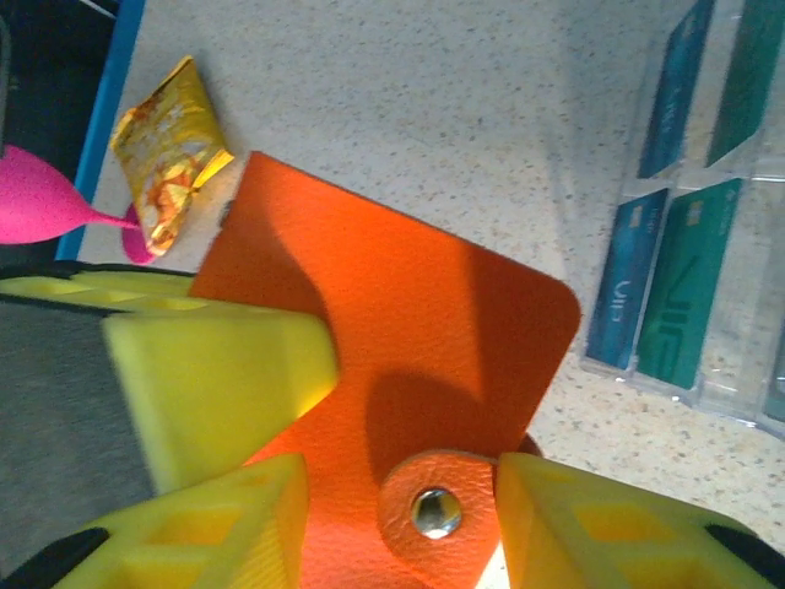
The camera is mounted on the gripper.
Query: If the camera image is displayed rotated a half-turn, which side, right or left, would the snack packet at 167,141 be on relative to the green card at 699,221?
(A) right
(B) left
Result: (A) right
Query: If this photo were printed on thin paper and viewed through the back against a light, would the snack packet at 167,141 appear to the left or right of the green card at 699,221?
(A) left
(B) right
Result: (B) right
